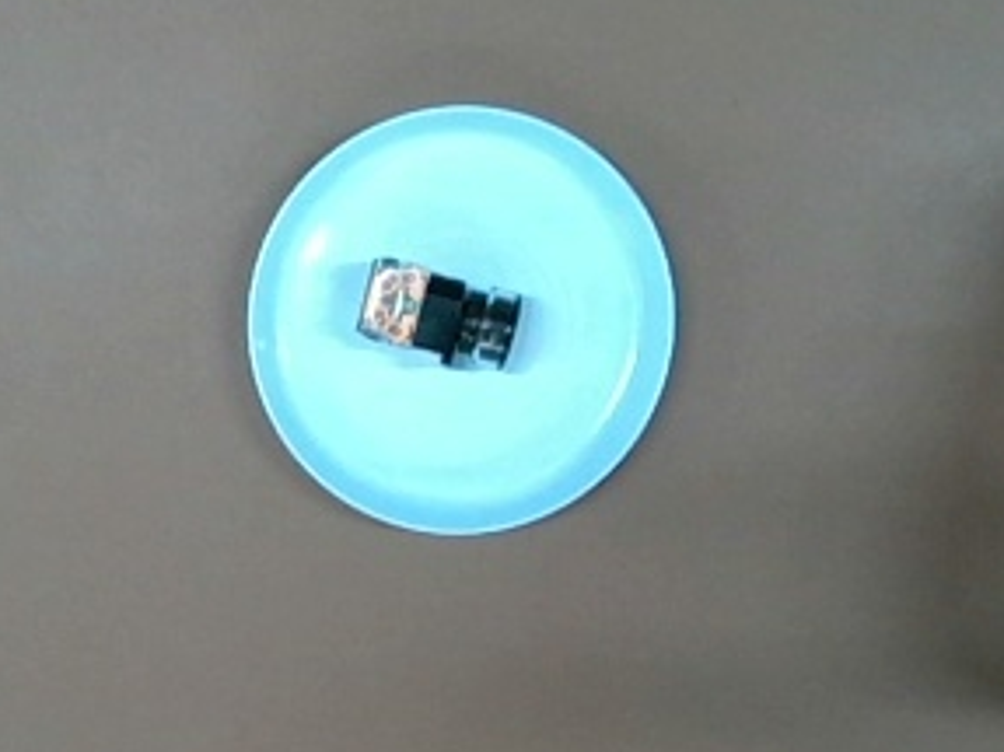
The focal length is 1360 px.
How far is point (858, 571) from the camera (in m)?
0.62
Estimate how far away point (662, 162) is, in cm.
59.6
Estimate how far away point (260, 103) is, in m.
0.60
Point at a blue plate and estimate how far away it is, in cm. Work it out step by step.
Position in the image: (477, 194)
Opposite edges: (461, 106), (461, 533)
Size in pixels = 533 - 106 = 427 px
True size ≈ 18.6 cm
Distance = focal length × true size / size in pixels = 1360 × 18.6 / 427 = 59.2 cm
